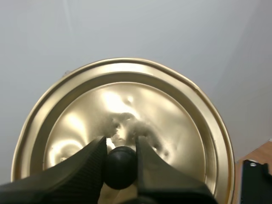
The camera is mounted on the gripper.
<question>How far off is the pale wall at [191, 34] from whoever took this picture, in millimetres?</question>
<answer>449 millimetres</answer>
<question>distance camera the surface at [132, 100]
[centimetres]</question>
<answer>14.1 centimetres</answer>
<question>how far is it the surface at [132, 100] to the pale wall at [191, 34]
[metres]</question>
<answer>0.388 metres</answer>
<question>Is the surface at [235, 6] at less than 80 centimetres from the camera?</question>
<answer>yes</answer>
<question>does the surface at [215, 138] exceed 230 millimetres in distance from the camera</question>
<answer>no</answer>
